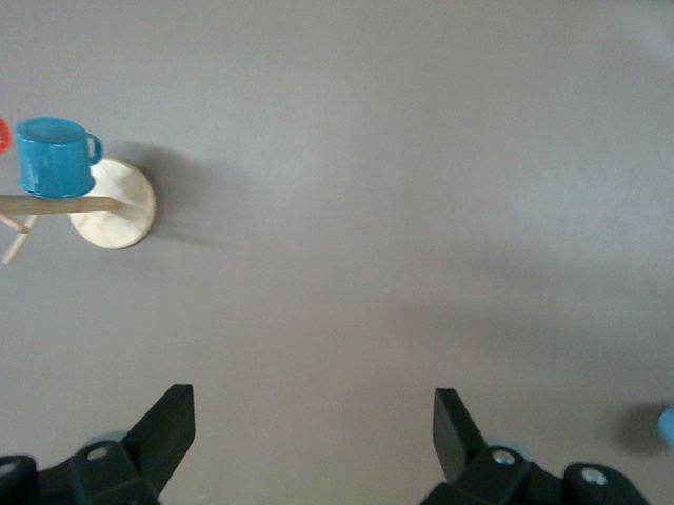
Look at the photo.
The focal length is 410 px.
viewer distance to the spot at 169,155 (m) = 0.587
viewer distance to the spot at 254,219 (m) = 0.591
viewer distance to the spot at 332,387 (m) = 0.619
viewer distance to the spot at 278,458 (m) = 0.641
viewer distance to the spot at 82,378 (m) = 0.647
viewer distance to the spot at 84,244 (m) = 0.616
